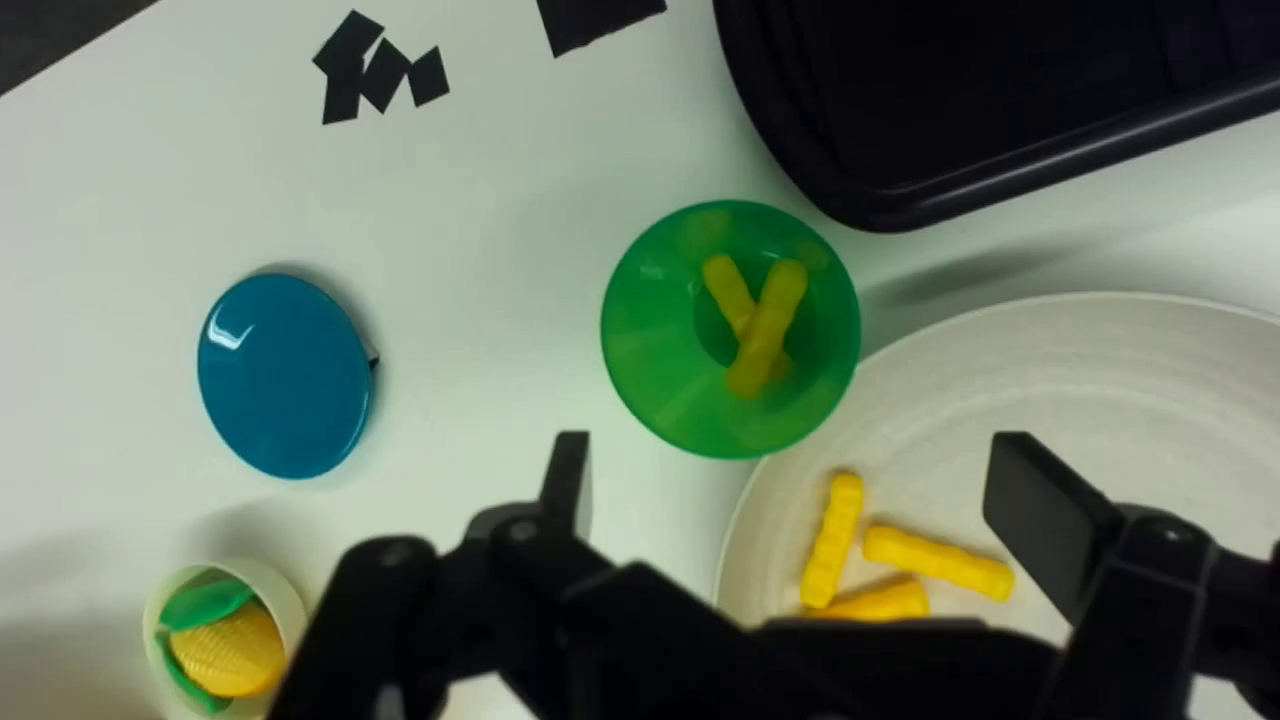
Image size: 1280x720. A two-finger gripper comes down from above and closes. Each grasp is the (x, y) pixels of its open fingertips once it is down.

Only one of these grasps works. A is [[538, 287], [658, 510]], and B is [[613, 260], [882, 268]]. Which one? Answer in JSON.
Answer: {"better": "B", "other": "misses"}

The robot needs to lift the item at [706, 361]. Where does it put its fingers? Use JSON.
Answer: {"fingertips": [[705, 187], [834, 426]]}

